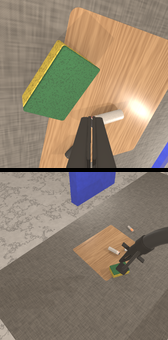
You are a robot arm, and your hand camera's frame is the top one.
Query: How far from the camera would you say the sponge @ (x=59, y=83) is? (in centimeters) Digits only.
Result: 16.6
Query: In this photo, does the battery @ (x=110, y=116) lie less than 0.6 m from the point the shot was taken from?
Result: Yes.
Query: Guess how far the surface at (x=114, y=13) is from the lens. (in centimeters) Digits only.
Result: 18.6
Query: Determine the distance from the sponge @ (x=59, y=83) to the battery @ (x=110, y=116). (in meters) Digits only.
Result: 0.143
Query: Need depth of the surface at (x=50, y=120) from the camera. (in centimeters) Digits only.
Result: 23.1
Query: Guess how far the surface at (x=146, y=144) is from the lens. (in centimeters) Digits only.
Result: 44.8
